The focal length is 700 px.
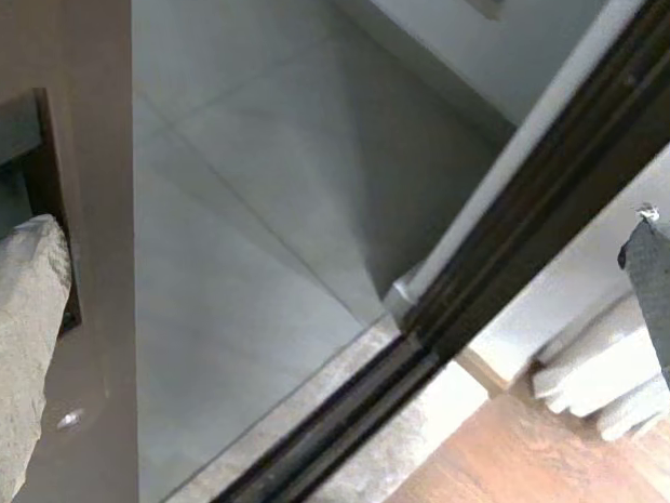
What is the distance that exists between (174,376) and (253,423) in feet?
0.516

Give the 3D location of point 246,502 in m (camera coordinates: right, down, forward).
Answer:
(-0.145, 0.408, 1.112)

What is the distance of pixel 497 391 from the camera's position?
4.220 feet

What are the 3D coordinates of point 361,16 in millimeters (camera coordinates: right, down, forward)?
(59, -556, 1691)

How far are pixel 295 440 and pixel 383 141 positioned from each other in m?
0.696

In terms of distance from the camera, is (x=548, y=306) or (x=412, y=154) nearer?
(x=548, y=306)

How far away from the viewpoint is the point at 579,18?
1330 mm

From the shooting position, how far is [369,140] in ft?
5.060

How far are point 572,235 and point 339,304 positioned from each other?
0.511m

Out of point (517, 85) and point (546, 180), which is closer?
point (546, 180)

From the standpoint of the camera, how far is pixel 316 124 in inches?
60.00

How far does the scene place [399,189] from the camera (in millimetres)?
1500

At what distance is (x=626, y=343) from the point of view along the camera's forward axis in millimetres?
1034

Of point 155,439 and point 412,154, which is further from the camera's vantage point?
point 412,154

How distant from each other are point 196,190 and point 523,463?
0.793 metres

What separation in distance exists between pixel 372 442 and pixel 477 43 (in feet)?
2.846

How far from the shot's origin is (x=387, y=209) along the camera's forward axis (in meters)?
1.468

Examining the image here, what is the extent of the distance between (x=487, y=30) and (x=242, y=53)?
528mm

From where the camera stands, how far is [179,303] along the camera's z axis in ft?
4.097

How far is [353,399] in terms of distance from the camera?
1234 mm

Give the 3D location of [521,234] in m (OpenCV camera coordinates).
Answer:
(0.255, -0.023, 0.986)
